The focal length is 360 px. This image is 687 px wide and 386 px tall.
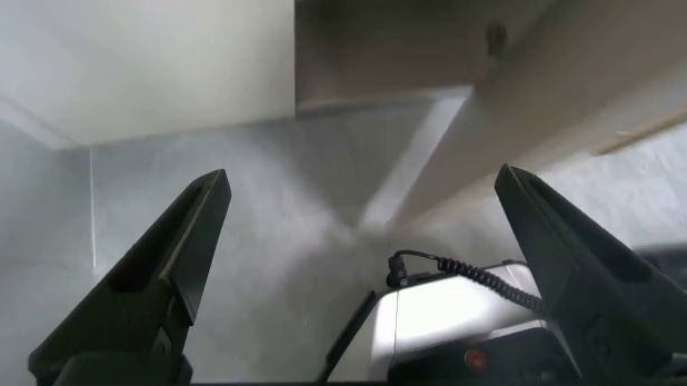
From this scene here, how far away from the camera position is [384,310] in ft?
1.646

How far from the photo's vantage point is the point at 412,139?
2.669 ft

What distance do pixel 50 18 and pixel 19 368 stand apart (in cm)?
45.8

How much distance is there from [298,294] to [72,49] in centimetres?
53.6

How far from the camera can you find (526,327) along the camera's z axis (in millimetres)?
514

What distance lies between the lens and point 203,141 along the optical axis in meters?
0.742

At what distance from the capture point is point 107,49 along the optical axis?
1.310ft

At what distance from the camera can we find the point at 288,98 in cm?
58.5

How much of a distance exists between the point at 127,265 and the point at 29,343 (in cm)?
60.7

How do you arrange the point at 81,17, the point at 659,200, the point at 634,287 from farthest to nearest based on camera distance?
the point at 659,200 → the point at 81,17 → the point at 634,287

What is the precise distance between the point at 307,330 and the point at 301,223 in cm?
21.5

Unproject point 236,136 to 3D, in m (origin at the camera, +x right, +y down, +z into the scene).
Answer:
(-0.222, -0.118, 0.753)

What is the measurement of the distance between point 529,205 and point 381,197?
670mm

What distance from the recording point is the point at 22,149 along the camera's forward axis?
1.767 feet

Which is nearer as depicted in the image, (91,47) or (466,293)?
(91,47)

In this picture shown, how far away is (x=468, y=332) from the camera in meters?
0.513

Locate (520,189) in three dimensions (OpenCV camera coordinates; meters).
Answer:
(0.060, -0.001, 0.125)

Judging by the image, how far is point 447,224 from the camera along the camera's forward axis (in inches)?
31.81

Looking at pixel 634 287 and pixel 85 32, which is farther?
pixel 85 32

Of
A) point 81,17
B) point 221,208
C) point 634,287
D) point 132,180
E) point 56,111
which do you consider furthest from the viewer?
point 132,180

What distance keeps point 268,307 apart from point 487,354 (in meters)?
0.411

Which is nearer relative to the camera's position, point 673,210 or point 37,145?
point 37,145

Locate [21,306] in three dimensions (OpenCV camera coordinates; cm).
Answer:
(-45.7, 16.1, 50.6)
